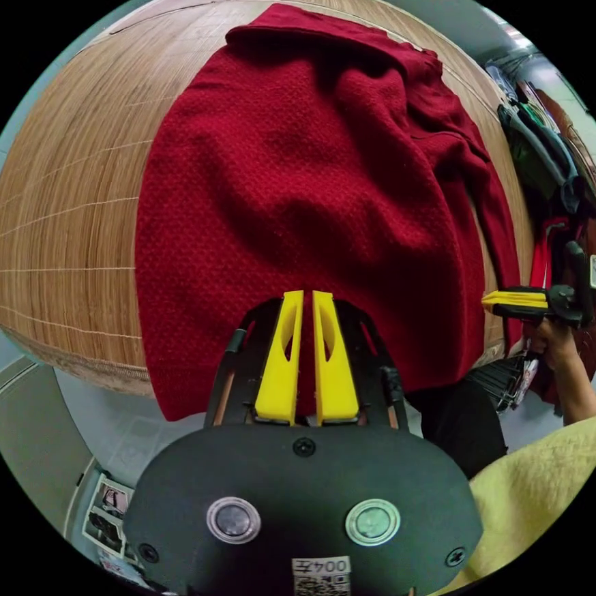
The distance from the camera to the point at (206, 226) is 13.9 centimeters.
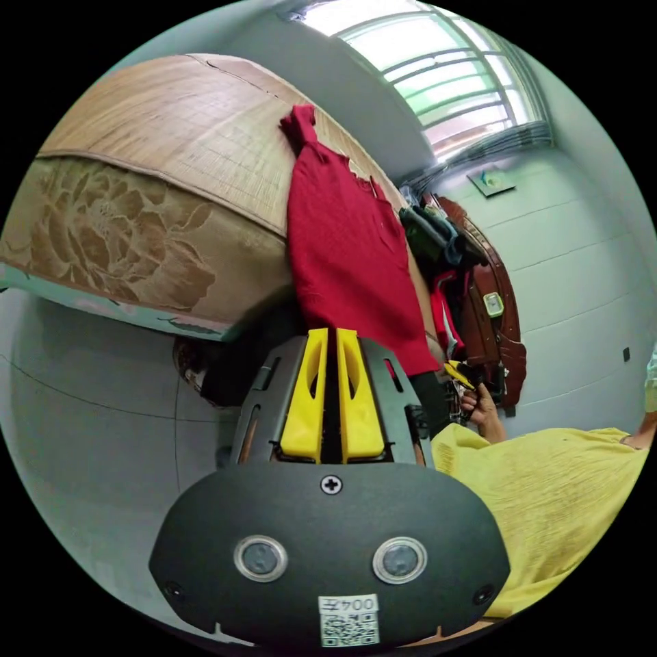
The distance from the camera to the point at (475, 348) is 118.1 centimeters.
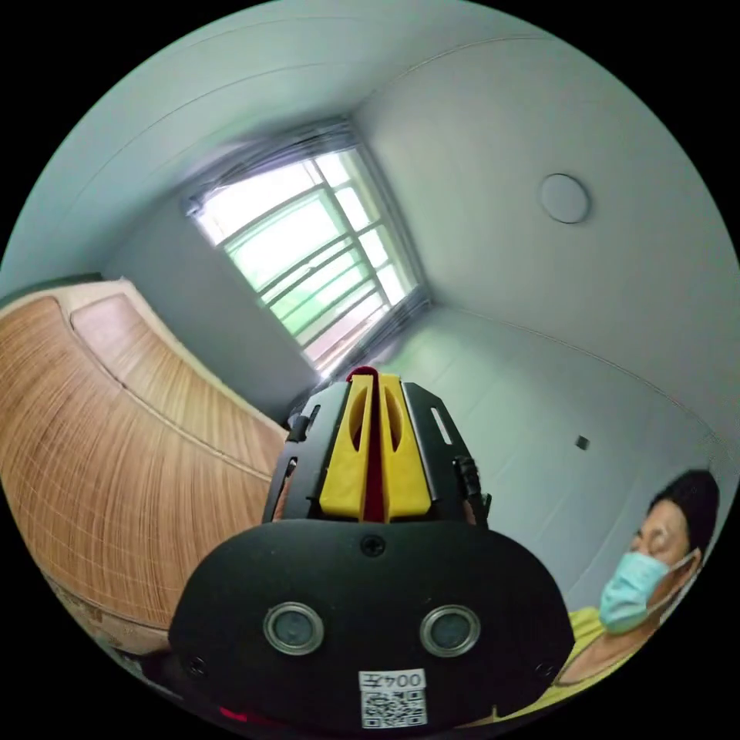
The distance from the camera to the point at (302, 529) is 4.8 centimeters.
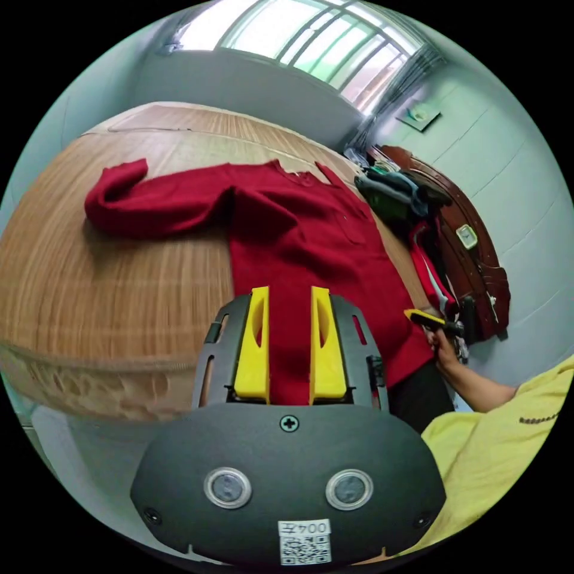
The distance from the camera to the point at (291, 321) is 23.4 centimeters.
